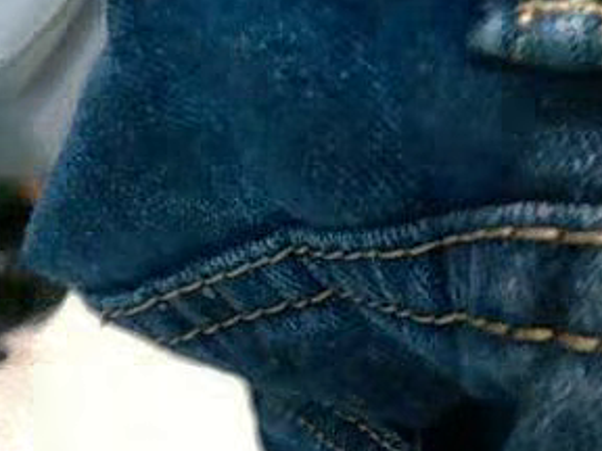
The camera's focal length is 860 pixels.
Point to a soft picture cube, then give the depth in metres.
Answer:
No soft picture cube in view, so I can't say.
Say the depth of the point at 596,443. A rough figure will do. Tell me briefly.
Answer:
The depth is 0.06 m.
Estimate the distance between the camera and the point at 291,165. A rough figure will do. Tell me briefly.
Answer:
I'd estimate 0.08 m.
